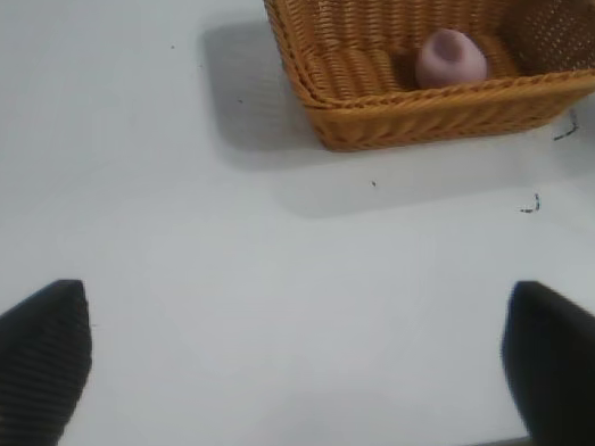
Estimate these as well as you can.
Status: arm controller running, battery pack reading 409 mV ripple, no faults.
Question: From this vantage point, how far off is the point at (337, 163)?
Answer: 46.0cm

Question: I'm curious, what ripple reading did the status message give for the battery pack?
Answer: 409 mV

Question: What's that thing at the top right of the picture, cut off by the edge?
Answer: It's a brown woven basket.

Question: please estimate depth for the point at (372, 83)
Answer: 50.6cm

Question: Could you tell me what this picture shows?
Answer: A brown woven basket with a rounded pinkish object inside sits on a white surface with a few dark marks, while two dark gripper fingers show at the lower left and right edges.

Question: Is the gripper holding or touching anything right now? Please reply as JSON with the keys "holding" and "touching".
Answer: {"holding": null, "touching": null}

Question: closer to camera: the spot at (451, 56) or the basket at (444, 106)?
Answer: the basket

Question: i need the depth for the point at (272, 50)
Answer: 53.9cm

